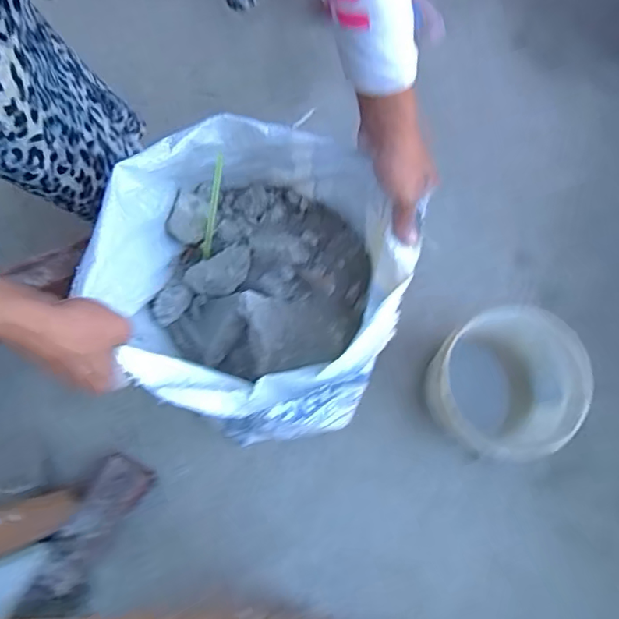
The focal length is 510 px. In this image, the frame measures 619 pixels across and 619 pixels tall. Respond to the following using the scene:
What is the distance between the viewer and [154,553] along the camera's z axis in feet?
2.73

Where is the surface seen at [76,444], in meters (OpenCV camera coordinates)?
(-0.385, 0.223, 0.844)

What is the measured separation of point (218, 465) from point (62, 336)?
0.59 m

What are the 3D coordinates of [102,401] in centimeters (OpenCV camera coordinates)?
(-35.7, 15.8, 88.2)

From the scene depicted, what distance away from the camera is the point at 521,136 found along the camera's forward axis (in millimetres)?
1082

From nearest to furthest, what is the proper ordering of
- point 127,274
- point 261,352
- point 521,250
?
point 127,274 < point 261,352 < point 521,250

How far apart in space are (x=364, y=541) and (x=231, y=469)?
0.25 m

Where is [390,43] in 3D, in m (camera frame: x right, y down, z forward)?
(0.059, -0.191, 0.367)

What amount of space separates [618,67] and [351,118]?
0.65 meters

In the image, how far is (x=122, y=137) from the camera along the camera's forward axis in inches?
26.40

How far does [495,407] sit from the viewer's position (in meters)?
0.80

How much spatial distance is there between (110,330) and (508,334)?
59.9cm

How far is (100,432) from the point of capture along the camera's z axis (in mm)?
859

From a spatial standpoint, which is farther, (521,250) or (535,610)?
(521,250)

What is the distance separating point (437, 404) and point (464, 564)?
26.0 centimetres

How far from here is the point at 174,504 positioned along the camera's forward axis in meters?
0.86

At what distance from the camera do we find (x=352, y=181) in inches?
20.84

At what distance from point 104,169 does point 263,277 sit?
0.23 metres

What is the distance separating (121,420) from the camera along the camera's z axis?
0.87 metres

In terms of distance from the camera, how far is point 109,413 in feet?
2.87

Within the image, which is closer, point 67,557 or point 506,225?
point 67,557

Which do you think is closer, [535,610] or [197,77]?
[535,610]

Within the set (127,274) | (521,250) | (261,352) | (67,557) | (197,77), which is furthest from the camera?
(197,77)
